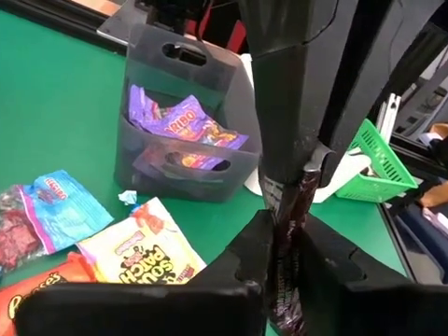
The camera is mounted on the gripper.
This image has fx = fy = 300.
The dark-wrapped candy seen at column 288, row 244 appears at a camera distance of 89 millimetres.
The distance between the lens and point column 190, row 63 is 398 millimetres.
Of point column 3, row 191 and point column 420, row 182, the camera is farther from point column 420, row 182.
The estimated distance from point column 318, row 270 to the dark-wrapped candy seen at column 288, row 244 is 21 millimetres.
Point column 3, row 191 and point column 55, row 16 sit about 298 millimetres from each other.
In the comparison between point column 318, row 270 and point column 15, row 274, the closer to the camera is point column 318, row 270.
